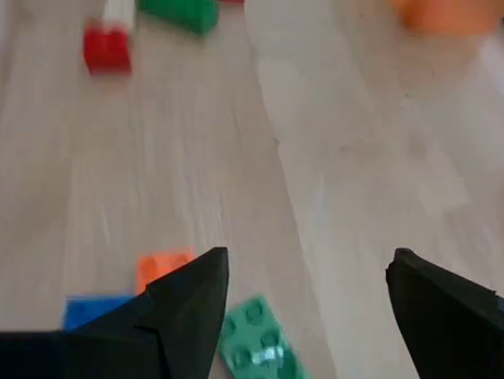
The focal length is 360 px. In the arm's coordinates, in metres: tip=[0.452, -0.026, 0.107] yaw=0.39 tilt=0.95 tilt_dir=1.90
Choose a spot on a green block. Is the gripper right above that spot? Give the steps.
Green block: at (266, 367)
Going straight down, the gripper lands at: (282, 330)
Offset right in the image ≈ -0.008 m
Offset up in the image ≈ -0.017 m
Image right, in the arm's axes = (cos(yaw), sin(yaw)) = (cos(0.39), sin(0.39)) = (0.925, 0.380)
Image up, in the arm's axes = (-sin(yaw), cos(yaw)) = (-0.380, 0.925)
Move = offset right · image right + offset up · image up = -0.008 · (0.925, 0.380) + (-0.017) · (-0.380, 0.925) = (-0.001, -0.019) m
Target = tip + move = (0.452, -0.026) + (-0.001, -0.019) = (0.451, -0.045) m
Distance to move = √((-0.001)² + (-0.019)²) = 0.019 m
Lined up (within 0.02 m)? 0.019 < 0.02, so yes
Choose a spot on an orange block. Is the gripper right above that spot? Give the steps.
Orange block: at (159, 264)
Going straight down, the gripper lands at: (282, 330)
Offset right in the image ≈ -0.067 m
Offset up in the image ≈ 0.031 m
Image right, in the arm's axes = (cos(yaw), sin(yaw)) = (cos(0.39), sin(0.39)) = (0.925, 0.380)
Image up, in the arm's axes = (-sin(yaw), cos(yaw)) = (-0.380, 0.925)
Move = offset right · image right + offset up · image up = -0.067 · (0.925, 0.380) + 0.031 · (-0.380, 0.925) = (-0.074, 0.003) m
Target = tip + move = (0.452, -0.026) + (-0.074, 0.003) = (0.378, -0.023) m
Distance to move = √((-0.074)² + 0.003²) = 0.074 m
Lined up (within 0.02 m)? 0.074 ≥ 0.02, so no
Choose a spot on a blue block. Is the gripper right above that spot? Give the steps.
Blue block: at (85, 307)
Going straight down, the gripper lands at: (282, 330)
Offset right in the image ≈ -0.099 m
Offset up in the image ≈ 0.007 m
Image right, in the arm's axes = (cos(yaw), sin(yaw)) = (cos(0.39), sin(0.39)) = (0.925, 0.380)
Image up, in the arm's axes = (-sin(yaw), cos(yaw)) = (-0.380, 0.925)
Move = offset right · image right + offset up · image up = -0.099 · (0.925, 0.380) + 0.007 · (-0.380, 0.925) = (-0.094, -0.031) m
Target = tip + move = (0.452, -0.026) + (-0.094, -0.031) = (0.358, -0.057) m
Distance to move = √((-0.094)² + (-0.031)²) = 0.099 m
Lined up (within 0.02 m)? 0.099 ≥ 0.02, so no
